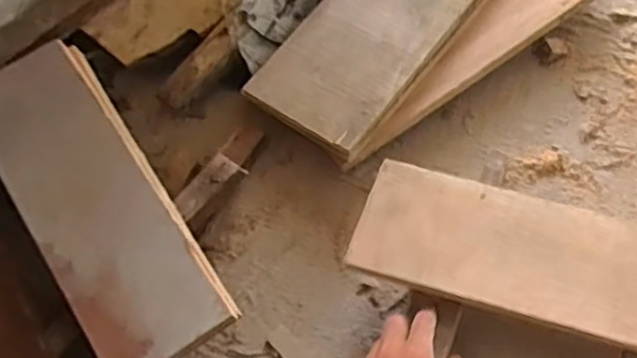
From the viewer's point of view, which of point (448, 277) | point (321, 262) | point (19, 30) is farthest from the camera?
point (19, 30)

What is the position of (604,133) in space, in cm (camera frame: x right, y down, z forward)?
(30.4, -5.0, 67.7)

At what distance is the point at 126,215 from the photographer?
0.649m

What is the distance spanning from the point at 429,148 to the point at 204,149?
0.235m

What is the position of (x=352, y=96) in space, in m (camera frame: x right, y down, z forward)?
(0.038, -0.084, 0.701)

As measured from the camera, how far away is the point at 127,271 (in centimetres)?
63.1

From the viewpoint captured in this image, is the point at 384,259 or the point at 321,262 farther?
the point at 321,262

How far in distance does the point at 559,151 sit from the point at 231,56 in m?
0.367

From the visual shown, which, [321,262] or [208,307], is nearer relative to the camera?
[208,307]

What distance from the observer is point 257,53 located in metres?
0.771

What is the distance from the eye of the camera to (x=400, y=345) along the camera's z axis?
0.538 metres

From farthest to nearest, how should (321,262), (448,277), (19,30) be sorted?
(19,30) > (321,262) > (448,277)

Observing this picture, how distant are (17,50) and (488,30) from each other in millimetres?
492

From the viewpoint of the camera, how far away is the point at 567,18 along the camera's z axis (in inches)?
28.38

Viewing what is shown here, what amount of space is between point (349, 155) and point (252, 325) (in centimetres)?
19.1

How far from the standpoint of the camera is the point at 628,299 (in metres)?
0.527

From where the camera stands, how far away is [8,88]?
74.2cm

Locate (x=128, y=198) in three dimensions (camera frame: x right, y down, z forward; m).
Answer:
(-0.166, 0.019, 0.656)

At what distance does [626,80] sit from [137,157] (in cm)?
51.1

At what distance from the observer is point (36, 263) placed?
683 millimetres

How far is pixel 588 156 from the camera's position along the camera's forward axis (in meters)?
0.671

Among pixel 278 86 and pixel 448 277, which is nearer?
pixel 448 277

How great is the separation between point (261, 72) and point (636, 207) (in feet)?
1.365
